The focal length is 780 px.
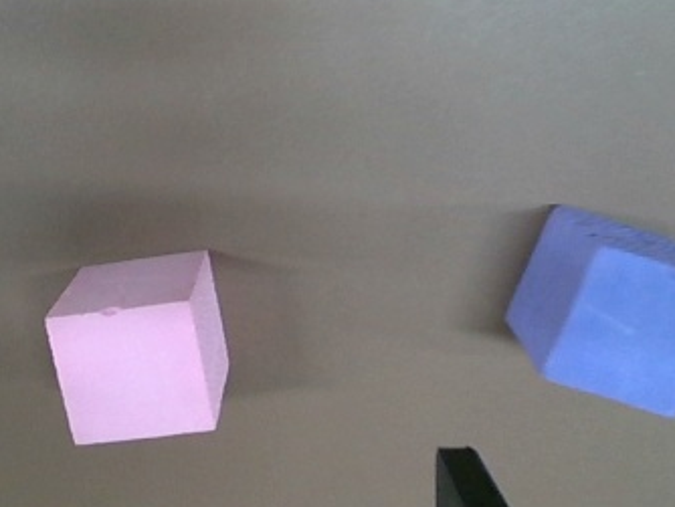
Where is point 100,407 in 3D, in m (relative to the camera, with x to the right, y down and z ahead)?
(-0.100, 0.064, 0.327)

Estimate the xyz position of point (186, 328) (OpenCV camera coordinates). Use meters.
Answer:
(-0.060, 0.029, 0.310)

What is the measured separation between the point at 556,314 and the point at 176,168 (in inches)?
6.79

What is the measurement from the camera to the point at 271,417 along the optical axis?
0.394 metres

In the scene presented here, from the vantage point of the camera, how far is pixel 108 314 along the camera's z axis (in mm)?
312

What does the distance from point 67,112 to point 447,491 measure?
0.852 ft

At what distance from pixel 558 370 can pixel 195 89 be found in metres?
0.189

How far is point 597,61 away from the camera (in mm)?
335

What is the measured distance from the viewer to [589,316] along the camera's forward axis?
313 mm

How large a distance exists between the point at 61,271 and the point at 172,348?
88mm

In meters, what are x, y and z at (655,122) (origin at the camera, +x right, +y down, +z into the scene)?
(0.136, -0.057, 0.345)

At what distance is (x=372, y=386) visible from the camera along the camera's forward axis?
389mm

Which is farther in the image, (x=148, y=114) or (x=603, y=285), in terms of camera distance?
(x=148, y=114)

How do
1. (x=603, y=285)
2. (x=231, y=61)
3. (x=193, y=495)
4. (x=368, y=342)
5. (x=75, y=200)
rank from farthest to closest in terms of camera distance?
(x=193, y=495) → (x=368, y=342) → (x=75, y=200) → (x=231, y=61) → (x=603, y=285)

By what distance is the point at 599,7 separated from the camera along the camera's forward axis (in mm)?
327

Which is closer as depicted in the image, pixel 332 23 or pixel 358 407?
pixel 332 23

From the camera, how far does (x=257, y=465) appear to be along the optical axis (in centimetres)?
40.4

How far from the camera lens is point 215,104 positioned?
1.109 feet

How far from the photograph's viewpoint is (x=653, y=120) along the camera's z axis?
1.132 ft

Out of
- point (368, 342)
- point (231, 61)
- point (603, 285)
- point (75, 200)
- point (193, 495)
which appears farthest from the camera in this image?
point (193, 495)

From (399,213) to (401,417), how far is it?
0.104 meters

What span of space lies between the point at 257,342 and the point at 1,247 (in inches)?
5.14

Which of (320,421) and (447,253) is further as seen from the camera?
(320,421)
